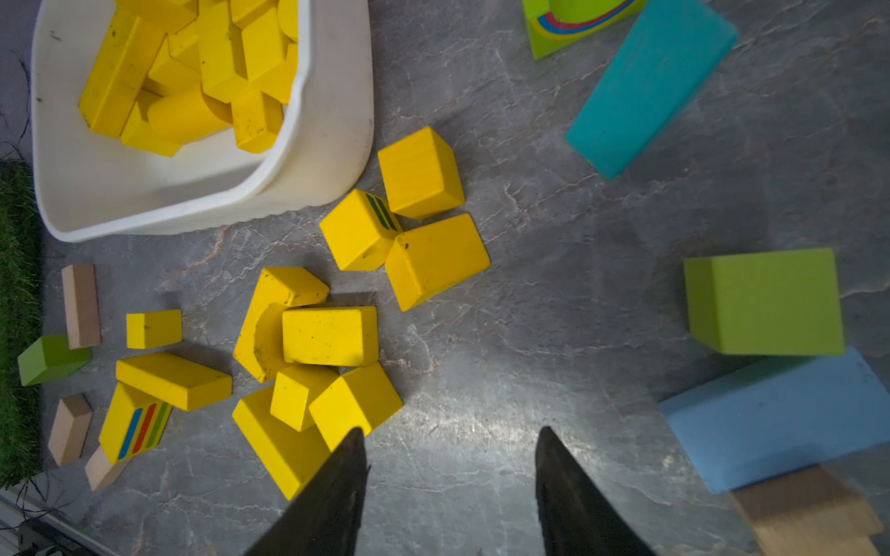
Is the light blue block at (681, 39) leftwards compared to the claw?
no

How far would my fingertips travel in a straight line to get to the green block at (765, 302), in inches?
4.2in

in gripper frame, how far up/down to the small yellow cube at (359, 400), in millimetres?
down: 36mm

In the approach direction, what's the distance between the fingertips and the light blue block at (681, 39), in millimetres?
61mm

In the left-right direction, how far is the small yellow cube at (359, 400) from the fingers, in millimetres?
left: 45mm

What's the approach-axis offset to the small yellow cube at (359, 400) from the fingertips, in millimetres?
50mm

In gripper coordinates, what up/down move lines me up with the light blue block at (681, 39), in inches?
up: 4.1in

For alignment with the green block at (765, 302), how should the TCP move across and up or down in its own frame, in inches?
right: 3.9in, then up: 1.4in

